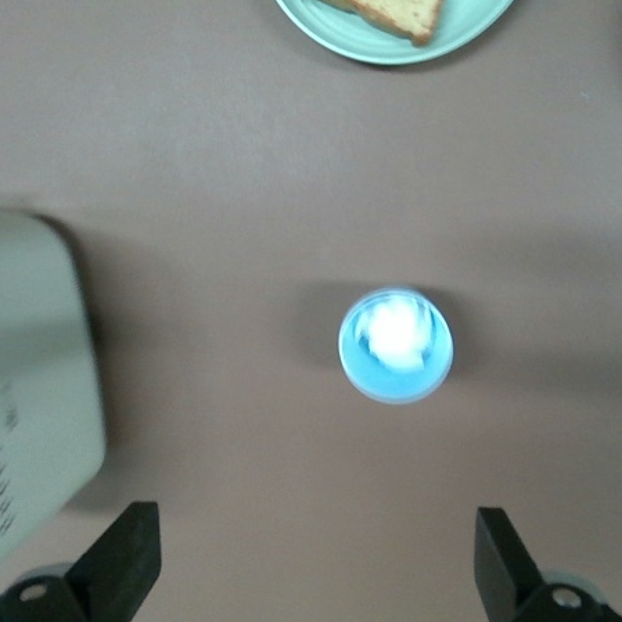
**Question:** Should the gripper be moved down or up in the picture so that it moves away from the lone cup at (395, 342)?
**Answer:** down

**Question:** Horizontally in the image, which side of the lone cup at (395, 342) is the gripper on?
**Answer:** left

